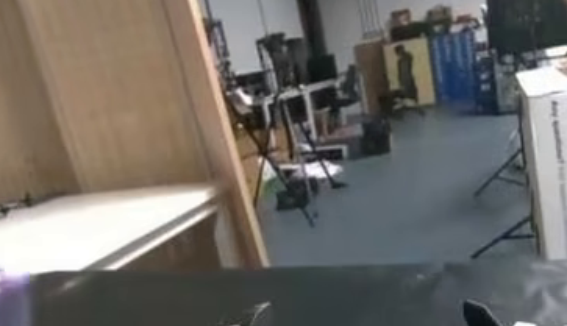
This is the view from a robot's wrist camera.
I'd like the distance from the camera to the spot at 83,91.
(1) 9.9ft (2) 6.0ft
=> 2
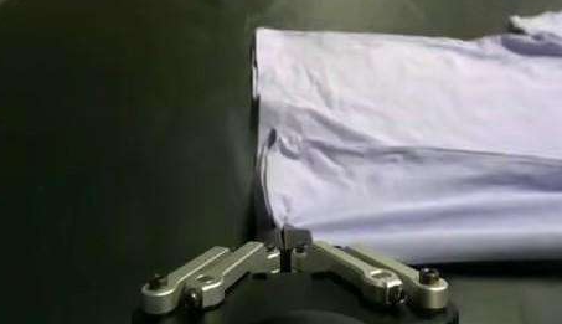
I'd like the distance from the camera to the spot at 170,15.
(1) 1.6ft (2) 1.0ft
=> 1
